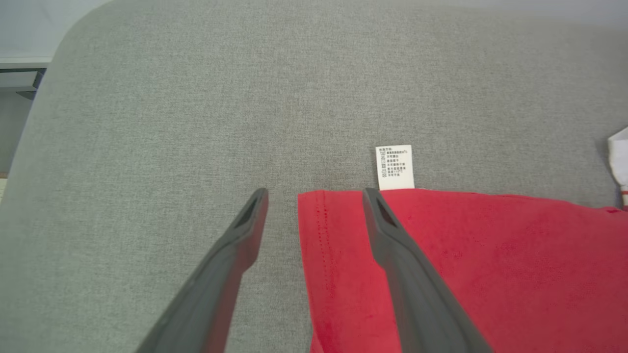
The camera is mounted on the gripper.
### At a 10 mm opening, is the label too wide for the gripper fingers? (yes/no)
Yes

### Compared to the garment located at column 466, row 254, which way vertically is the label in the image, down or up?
Up

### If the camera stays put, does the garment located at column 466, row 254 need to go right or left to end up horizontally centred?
Left

